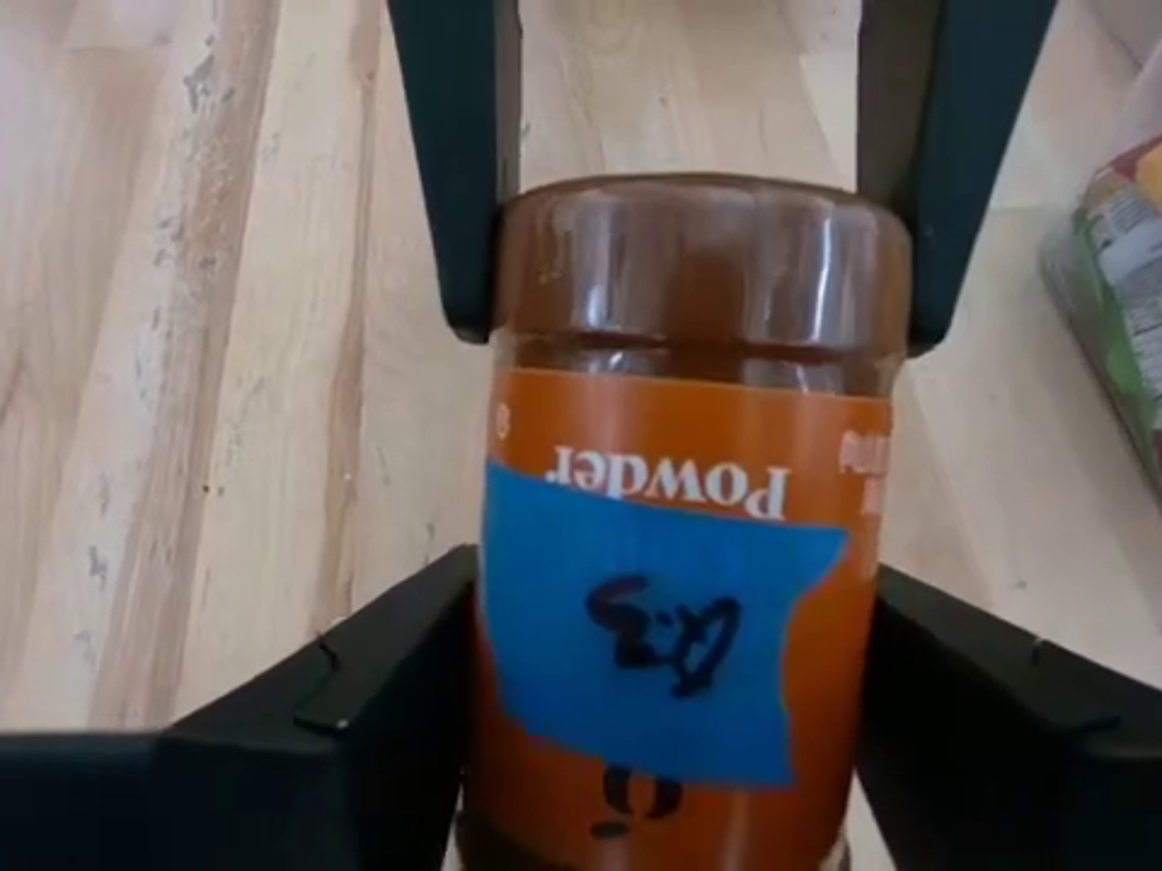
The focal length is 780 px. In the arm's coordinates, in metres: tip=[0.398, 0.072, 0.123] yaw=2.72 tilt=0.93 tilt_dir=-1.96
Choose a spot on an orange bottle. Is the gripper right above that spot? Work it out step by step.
Orange bottle: at (700, 322)
Spot straight below the gripper: (644, 571)
Error right in the picture: about 0.003 m
Error up in the picture: about 0.001 m
Picture right, in the arm's axes = (cos(yaw), sin(yaw)) = (cos(2.72), sin(2.72)) = (-0.912, 0.409)
Picture up, in the arm's axes = (-sin(yaw), cos(yaw)) = (-0.409, -0.912)
Move = error right * picture right + error up * picture up = 0.003 * (-0.912, 0.409) + 0.001 * (-0.409, -0.912) = (-0.003, 0.000) m
Goal = tip + move = (0.398, 0.072) + (-0.003, 0.000) = (0.395, 0.072) m
Length of the move = sqrt((-0.003)^2 + 0.000^2) = 0.003 m
Lined up (within 0.02 m)? 0.003 < 0.02, so yes
